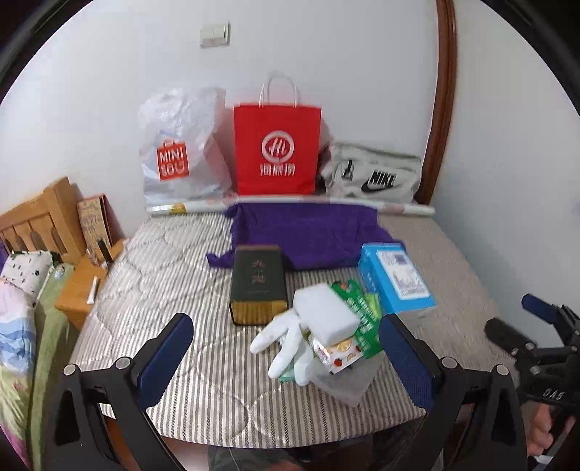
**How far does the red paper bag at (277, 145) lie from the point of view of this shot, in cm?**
It's about 54.4 cm away.

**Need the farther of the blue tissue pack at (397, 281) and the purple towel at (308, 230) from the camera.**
Probably the purple towel.

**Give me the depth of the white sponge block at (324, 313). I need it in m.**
It's about 0.262 m away.

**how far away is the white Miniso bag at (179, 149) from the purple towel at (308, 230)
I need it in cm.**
It's about 37.7 cm.

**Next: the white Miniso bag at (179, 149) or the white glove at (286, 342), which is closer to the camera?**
Going with the white glove.

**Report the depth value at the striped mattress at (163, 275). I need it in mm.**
The striped mattress at (163, 275) sits about 388 mm away.

